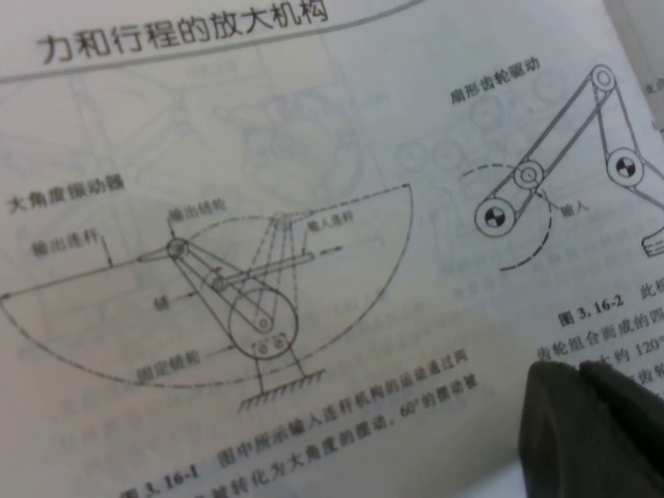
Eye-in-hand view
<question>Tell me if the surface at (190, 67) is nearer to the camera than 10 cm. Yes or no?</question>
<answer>No.</answer>
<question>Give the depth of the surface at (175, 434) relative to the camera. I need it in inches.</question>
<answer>4.4 in.</answer>
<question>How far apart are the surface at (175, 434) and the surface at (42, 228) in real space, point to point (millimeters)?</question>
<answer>44 mm.</answer>
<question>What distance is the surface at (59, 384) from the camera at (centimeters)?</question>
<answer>10.9 cm.</answer>
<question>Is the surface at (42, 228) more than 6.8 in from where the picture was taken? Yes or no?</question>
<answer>No.</answer>
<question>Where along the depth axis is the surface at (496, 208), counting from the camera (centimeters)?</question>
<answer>13.5 cm.</answer>
